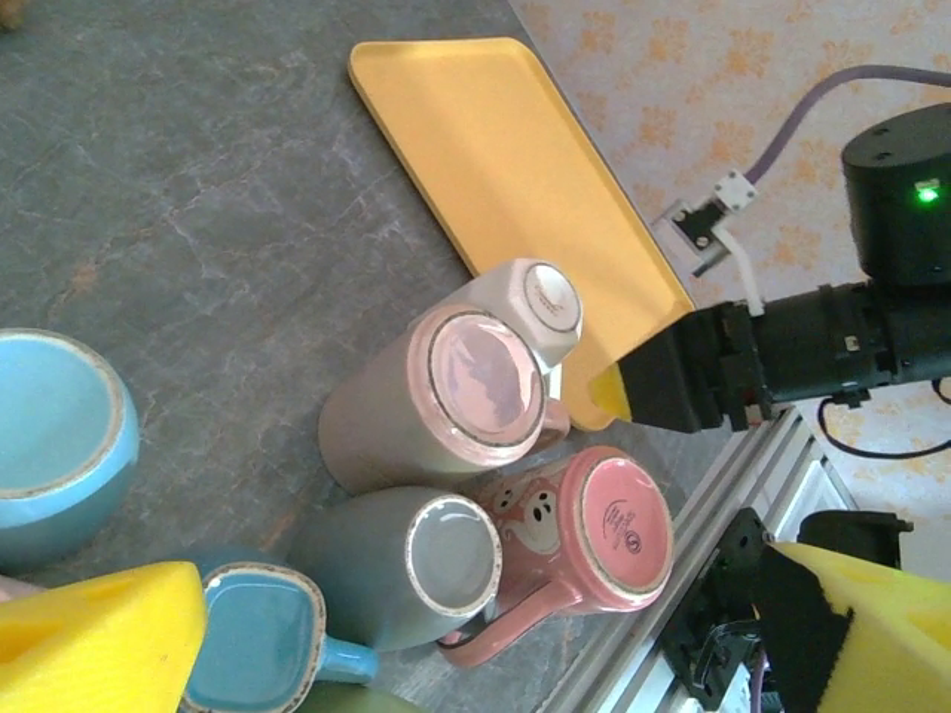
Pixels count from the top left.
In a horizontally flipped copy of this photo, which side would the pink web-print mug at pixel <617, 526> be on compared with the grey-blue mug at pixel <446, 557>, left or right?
Left
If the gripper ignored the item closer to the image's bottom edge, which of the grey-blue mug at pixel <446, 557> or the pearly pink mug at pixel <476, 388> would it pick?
The pearly pink mug
